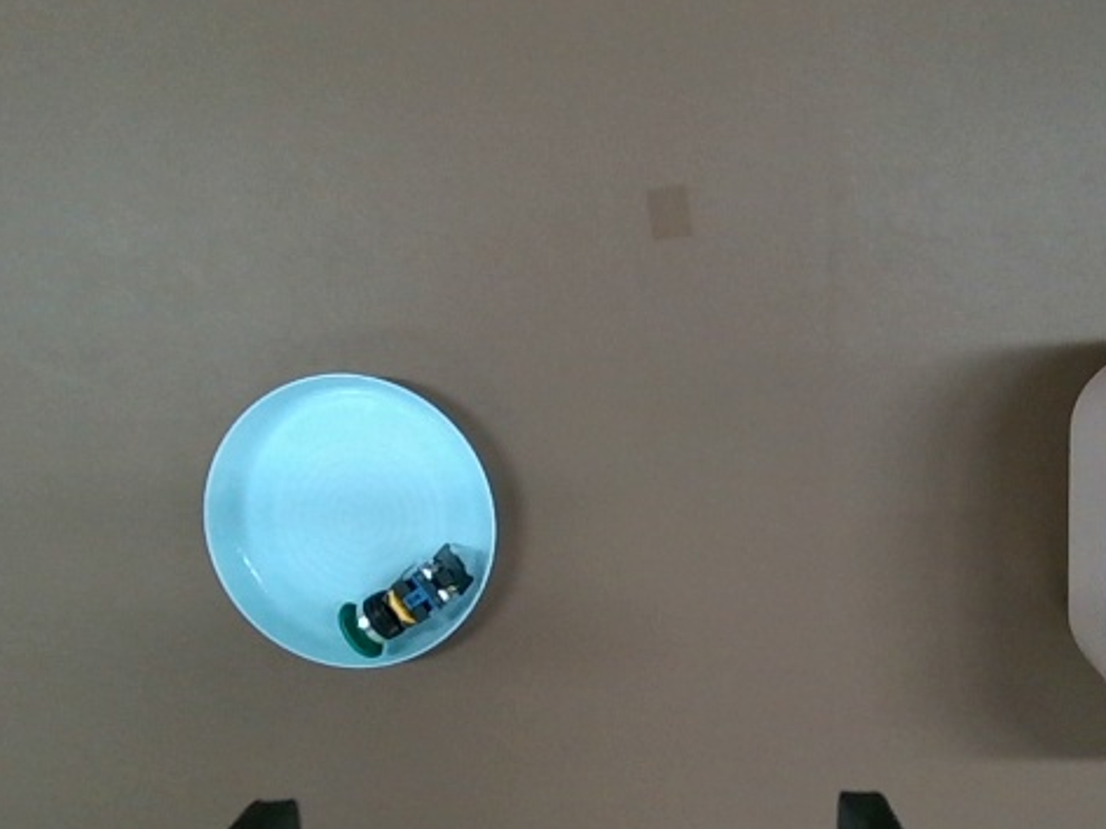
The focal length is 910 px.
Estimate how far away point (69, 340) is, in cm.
57.3
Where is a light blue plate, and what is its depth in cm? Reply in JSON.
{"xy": [340, 478], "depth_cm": 56.8}
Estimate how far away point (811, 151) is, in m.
0.521
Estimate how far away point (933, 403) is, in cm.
53.5
